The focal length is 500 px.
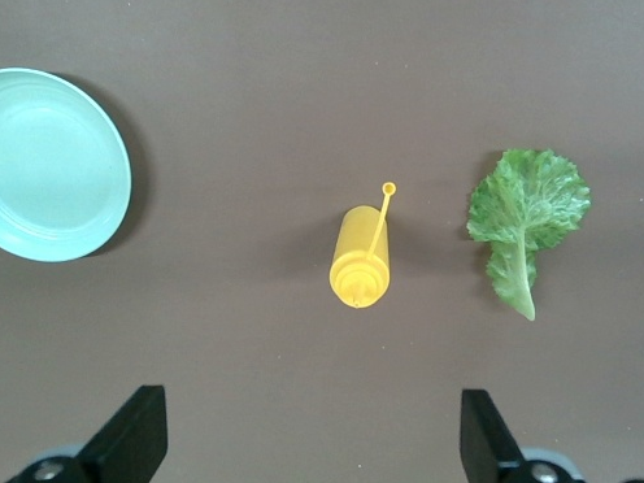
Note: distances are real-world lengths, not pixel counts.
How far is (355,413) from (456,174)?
1.023 feet

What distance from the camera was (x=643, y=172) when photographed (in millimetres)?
485

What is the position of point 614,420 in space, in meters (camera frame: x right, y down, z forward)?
(0.348, 0.212, 0.583)

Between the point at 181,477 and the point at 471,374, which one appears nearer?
the point at 471,374

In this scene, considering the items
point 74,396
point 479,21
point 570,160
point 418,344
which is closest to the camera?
point 479,21

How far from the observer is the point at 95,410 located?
647mm

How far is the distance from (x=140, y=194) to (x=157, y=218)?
3.1 centimetres

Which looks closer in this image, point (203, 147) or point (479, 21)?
point (479, 21)

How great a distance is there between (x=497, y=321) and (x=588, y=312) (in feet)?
0.328

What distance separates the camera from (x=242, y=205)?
1.768 ft

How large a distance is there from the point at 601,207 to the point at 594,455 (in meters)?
0.315

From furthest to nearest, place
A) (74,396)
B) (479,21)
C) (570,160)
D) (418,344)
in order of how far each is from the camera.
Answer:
1. (74,396)
2. (418,344)
3. (570,160)
4. (479,21)

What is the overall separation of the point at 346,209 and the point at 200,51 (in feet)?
0.701

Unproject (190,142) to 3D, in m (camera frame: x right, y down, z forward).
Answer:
(-0.135, -0.103, 0.521)

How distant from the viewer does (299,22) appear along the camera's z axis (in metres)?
0.472

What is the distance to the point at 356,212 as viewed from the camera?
51.0 cm

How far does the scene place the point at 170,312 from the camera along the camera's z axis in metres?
0.590

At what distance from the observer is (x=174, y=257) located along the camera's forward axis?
567 millimetres

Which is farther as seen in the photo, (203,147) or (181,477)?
(181,477)

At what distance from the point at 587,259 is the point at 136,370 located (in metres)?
0.533

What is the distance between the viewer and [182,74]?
0.499 metres

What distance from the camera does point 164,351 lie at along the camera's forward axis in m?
0.609

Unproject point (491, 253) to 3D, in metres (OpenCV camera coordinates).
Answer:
(0.182, 0.013, 0.530)
